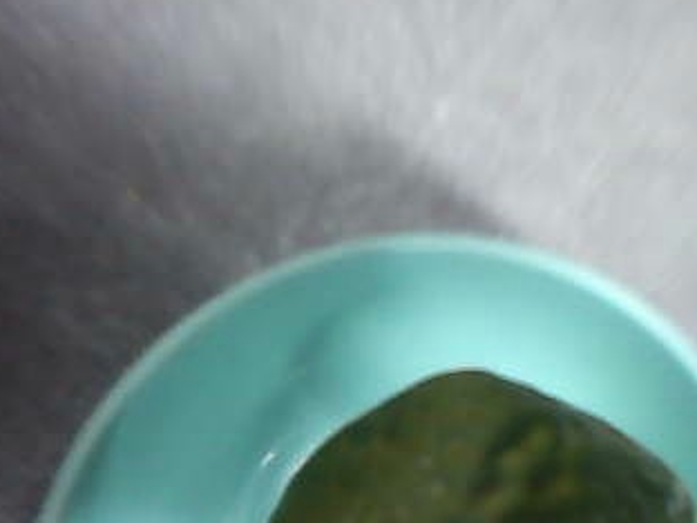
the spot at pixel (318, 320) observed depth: 19.1 centimeters
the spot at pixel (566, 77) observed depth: 22.8 centimeters
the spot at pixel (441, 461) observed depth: 9.9 centimeters
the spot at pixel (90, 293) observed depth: 21.3 centimeters
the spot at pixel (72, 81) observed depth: 21.7 centimeters
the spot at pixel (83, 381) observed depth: 21.1 centimeters
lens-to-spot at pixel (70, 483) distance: 16.2 centimeters
